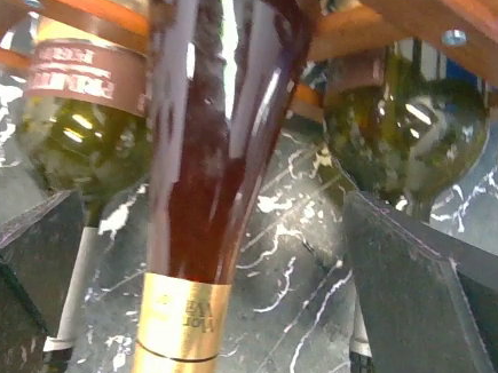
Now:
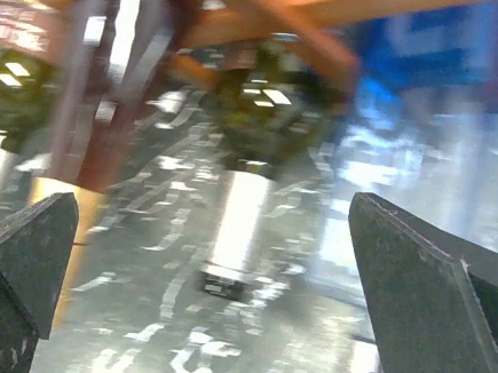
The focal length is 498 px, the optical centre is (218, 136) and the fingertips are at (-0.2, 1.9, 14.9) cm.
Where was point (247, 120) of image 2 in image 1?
[381, 149]
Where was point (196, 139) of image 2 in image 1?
[293, 170]
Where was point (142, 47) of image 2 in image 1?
[251, 76]
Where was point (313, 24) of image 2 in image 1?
[491, 13]
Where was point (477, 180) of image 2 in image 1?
out of view
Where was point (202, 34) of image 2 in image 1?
[319, 49]
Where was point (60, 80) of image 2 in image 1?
[142, 131]
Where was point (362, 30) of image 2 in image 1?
out of view
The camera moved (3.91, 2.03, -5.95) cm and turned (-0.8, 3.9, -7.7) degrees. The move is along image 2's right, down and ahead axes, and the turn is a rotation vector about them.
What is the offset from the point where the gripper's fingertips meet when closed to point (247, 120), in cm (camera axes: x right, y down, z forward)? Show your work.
In image 1: (381, 149)
Lens distortion: small
Corrected for the turn = (381, 149) rotated by (0.8, -3.9, 7.7) degrees = (342, 161)
Parallax in x = 342 - 247 = 95 px
Pixels from centre = 342 - 218 = 124 px
Depth = (focal length * move right - pixels from centre * move ahead) / parallax = (498 * 3.91 - 124 * (-5.95)) / 95 = (1947.18 - (-737.8)) / 95 = 2684.98 / 95 = 28.3 cm
Right of the camera = (x - centre x) * depth / focal length = (247 - 218) * 28.3 / 498 = 1.6 cm
Down from the camera = (y - centre y) * depth / focal length = (120 - 136) * 28.3 / 498 = -0.9 cm
From the fingertips = (right, down, depth) - fingertips = (1.6, -0.9, 28.3) - (-0.2, 1.9, 14.9) = (1.8, -2.8, 13.4) cm
Between the fingers? no
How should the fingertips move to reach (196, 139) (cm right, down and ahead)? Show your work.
In image 1: (293, 170)
Lens distortion: small
Corrected for the turn = (293, 170) rotated by (0.8, -3.9, 7.7) degrees = (254, 170)
Parallax in x = 254 - 196 = 58 px
Pixels from centre = 254 - 218 = 36 px
Depth = (focal length * move right - pixels from centre * move ahead) / parallax = (498 * 3.91 - 36 * (-5.95)) / 58 = (1947.18 - (-214.2)) / 58 = 2161.38 / 58 = 37.3 cm
Right of the camera = (x - centre x) * depth / focal length = (196 - 218) * 37.3 / 498 = -1.6 cm
Down from the camera = (y - centre y) * depth / focal length = (139 - 136) * 37.3 / 498 = 0.2 cm
From the fingertips = (right, down, depth) - fingertips = (-1.6, 0.2, 37.3) - (-0.2, 1.9, 14.9) = (-1.4, -1.7, 22.4) cm
Between the fingers? no
